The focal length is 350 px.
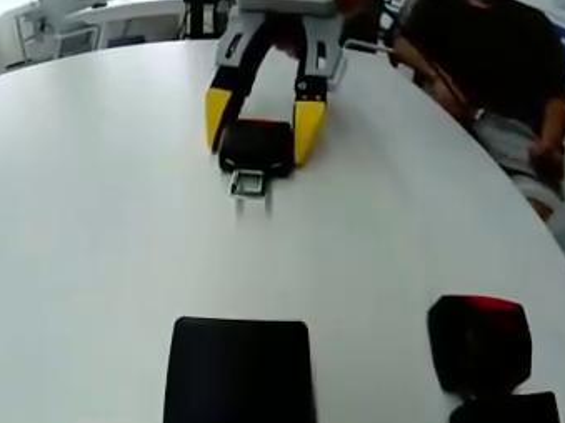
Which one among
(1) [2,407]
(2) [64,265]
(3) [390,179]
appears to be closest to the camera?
(1) [2,407]

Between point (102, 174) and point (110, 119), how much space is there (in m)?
0.102

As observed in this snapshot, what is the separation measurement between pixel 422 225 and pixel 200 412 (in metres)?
0.190

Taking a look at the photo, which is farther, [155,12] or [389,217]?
[155,12]

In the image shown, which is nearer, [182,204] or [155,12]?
[182,204]

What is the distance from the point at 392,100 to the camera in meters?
0.415

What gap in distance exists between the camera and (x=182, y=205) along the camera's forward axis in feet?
0.701

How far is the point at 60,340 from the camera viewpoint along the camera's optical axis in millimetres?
132

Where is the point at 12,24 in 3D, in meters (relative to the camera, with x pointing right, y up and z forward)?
(-2.874, 2.426, 2.771)

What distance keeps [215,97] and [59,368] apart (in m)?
0.209

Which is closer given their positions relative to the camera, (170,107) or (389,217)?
(389,217)

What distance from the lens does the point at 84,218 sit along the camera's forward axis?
19.7 centimetres

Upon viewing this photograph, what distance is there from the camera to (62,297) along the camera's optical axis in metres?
0.151

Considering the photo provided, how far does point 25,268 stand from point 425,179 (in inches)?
11.62

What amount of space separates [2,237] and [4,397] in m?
0.118

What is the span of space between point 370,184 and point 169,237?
0.149 metres

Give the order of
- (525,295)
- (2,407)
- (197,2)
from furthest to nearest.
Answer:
(197,2)
(525,295)
(2,407)

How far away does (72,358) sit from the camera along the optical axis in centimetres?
12.7

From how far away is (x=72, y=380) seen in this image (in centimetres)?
11.9

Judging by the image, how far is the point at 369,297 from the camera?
17.5 centimetres

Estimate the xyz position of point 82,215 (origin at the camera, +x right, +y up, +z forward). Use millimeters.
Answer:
(-126, 2, 199)

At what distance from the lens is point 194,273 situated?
0.173 meters

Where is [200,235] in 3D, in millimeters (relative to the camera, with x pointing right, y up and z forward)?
(-46, -13, 195)
